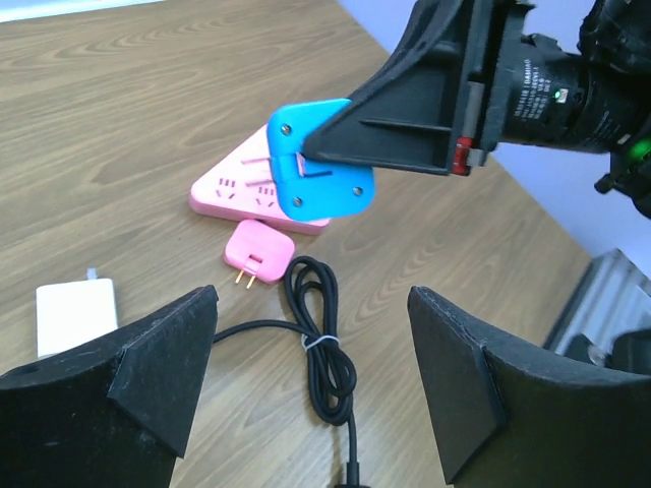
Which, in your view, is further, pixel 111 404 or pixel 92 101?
pixel 92 101

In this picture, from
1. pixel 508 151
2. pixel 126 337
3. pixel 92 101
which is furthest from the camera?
pixel 508 151

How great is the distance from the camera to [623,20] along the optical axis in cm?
20.0

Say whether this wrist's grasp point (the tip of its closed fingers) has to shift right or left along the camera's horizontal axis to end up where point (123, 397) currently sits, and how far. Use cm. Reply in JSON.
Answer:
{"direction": "left", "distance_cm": 3.7}

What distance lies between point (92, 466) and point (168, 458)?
35 mm

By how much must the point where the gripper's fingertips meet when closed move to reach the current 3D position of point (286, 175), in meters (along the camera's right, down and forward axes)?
(-0.017, -0.056, 0.062)

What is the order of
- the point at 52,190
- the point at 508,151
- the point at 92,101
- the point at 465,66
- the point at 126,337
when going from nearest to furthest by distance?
the point at 126,337
the point at 465,66
the point at 52,190
the point at 92,101
the point at 508,151

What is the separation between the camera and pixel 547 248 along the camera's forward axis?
616 mm

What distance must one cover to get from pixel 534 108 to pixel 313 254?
11.04 inches

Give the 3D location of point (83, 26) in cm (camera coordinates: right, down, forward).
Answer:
(-30.0, -27.4, 48.4)

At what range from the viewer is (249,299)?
40.0 cm

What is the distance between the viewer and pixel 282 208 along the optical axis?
219mm

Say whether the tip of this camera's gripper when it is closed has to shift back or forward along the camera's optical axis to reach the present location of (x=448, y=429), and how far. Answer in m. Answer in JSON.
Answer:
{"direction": "back", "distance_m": 0.046}

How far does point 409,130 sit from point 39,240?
1.105 feet

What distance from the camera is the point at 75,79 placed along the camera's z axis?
444mm

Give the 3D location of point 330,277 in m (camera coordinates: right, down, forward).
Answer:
(0.002, 0.029, 0.429)

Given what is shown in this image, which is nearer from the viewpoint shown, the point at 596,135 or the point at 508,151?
the point at 596,135

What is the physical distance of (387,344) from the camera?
43.3 centimetres

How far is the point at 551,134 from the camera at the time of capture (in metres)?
0.233

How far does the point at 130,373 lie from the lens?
0.085 m

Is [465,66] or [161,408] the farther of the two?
[465,66]

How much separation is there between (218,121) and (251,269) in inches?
8.27

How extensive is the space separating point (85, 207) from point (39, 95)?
0.490 ft

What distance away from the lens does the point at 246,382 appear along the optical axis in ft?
1.184

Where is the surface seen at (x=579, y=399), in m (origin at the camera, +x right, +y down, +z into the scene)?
(0.031, 0.019, 0.049)

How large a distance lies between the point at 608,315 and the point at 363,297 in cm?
40.6

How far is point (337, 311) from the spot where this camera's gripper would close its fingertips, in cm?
26.6
